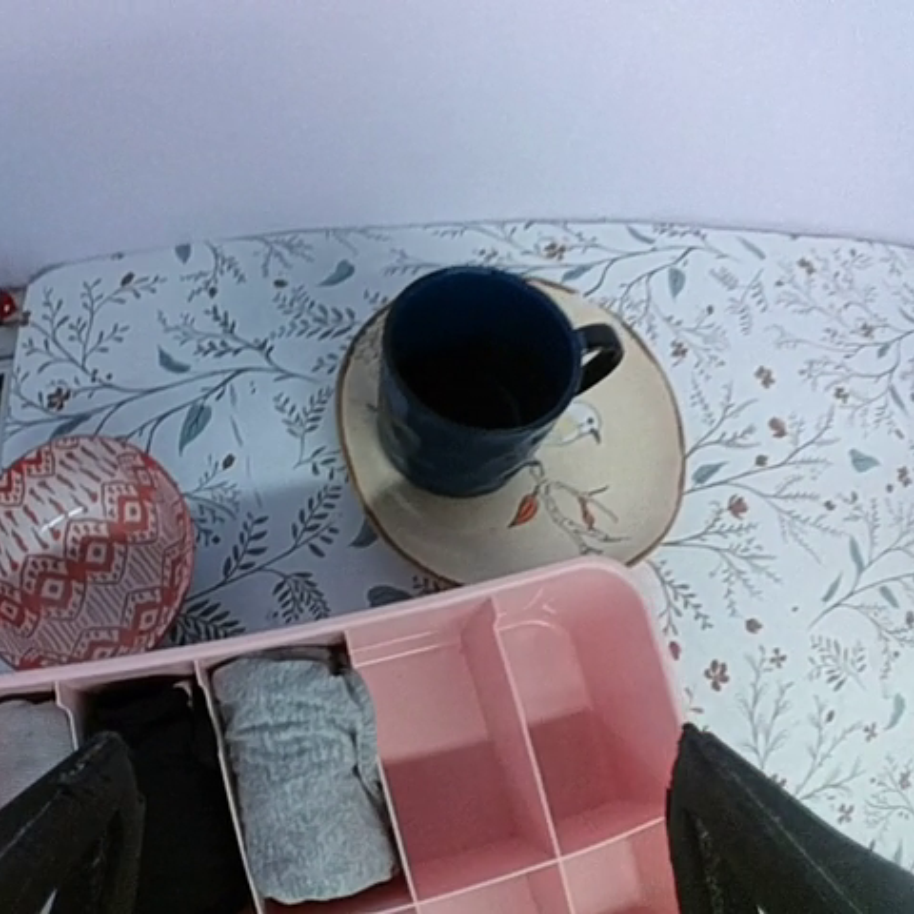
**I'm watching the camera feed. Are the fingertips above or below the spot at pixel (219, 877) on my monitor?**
above

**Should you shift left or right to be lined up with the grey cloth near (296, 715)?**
left

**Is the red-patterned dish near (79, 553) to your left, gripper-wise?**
yes

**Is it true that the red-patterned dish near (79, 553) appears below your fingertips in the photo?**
no

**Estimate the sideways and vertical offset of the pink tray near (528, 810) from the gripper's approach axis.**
2.2 inches right, then 6.5 inches down

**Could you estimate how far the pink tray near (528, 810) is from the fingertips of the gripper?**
approximately 7.8 inches

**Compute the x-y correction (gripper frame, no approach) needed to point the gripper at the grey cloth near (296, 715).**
1.6 inches left, then 3.9 inches down

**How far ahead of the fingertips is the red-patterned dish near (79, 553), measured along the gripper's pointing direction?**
approximately 7.5 inches

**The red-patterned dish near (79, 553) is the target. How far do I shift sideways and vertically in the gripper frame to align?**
6.7 inches left, then 3.7 inches down

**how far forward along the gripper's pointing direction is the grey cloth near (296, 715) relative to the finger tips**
approximately 3.8 inches

